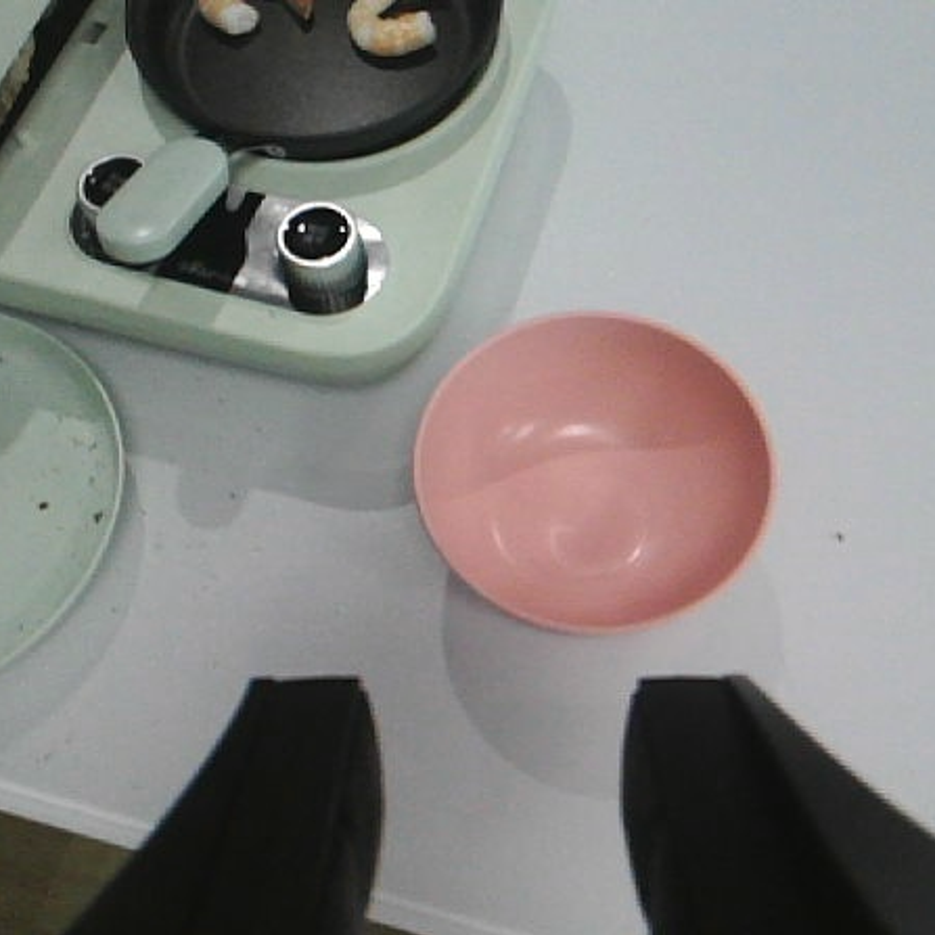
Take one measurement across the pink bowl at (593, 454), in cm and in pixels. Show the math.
Physical span ≈ 13.3 cm
Edge pixels: (415, 473), (772, 473)
Span in pixels = 772 − 415 = 357 px
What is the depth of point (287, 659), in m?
0.412
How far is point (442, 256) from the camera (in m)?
0.421
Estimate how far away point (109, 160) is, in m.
0.428
